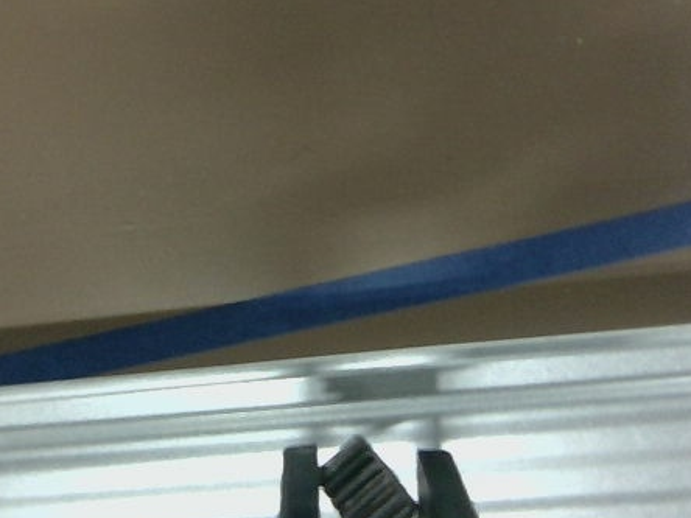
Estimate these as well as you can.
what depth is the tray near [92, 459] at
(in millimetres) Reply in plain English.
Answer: The depth of the tray near [92, 459] is 174 mm.
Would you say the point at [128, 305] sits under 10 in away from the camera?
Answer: yes
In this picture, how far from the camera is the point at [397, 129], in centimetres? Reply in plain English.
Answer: The camera sees the point at [397, 129] at a depth of 15.6 cm.
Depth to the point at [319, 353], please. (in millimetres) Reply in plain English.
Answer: The point at [319, 353] has a depth from the camera of 169 mm.
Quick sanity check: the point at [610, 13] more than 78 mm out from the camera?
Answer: yes
